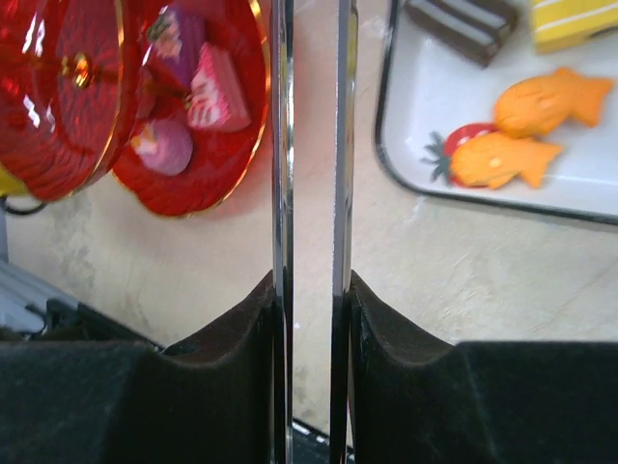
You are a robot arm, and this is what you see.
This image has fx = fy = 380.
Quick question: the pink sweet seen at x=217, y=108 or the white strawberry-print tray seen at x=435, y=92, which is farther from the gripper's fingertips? the pink sweet
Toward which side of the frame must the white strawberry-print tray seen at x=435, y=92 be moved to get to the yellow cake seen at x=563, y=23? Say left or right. right
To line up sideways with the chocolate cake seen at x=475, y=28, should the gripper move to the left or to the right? right
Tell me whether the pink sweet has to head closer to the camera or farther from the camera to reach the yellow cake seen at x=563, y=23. closer
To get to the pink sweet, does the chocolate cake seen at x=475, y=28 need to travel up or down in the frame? down
